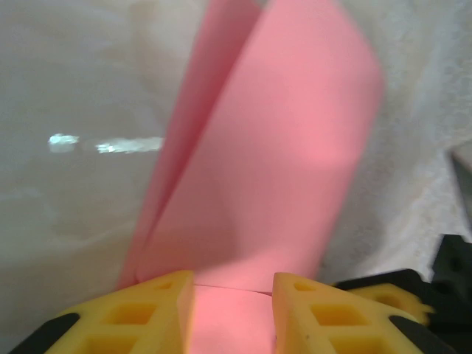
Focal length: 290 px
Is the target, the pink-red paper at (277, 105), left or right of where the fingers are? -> It's right for the pink-red paper at (277, 105).
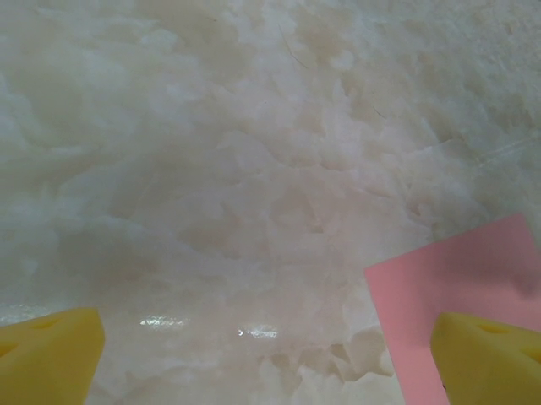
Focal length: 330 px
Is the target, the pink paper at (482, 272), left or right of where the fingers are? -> It's right for the pink paper at (482, 272).
